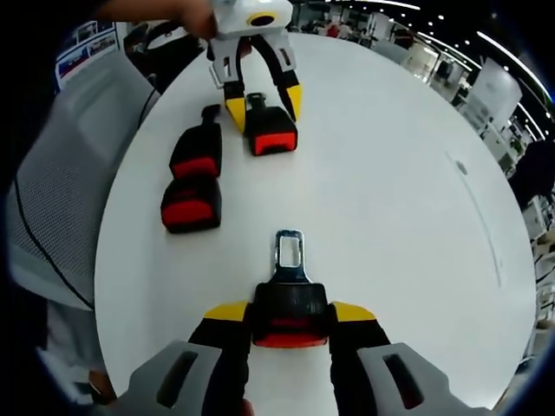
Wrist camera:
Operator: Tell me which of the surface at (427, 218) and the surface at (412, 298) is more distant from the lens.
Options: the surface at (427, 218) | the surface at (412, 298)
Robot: the surface at (427, 218)
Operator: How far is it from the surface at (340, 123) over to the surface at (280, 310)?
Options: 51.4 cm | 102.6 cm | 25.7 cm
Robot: 25.7 cm
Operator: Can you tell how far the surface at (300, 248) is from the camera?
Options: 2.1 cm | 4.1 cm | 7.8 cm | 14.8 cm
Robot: 14.8 cm
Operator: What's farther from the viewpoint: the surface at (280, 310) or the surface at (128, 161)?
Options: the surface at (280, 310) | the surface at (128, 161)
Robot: the surface at (128, 161)
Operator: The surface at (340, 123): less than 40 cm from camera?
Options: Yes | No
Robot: Yes
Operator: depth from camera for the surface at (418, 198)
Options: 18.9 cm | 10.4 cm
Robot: 18.9 cm
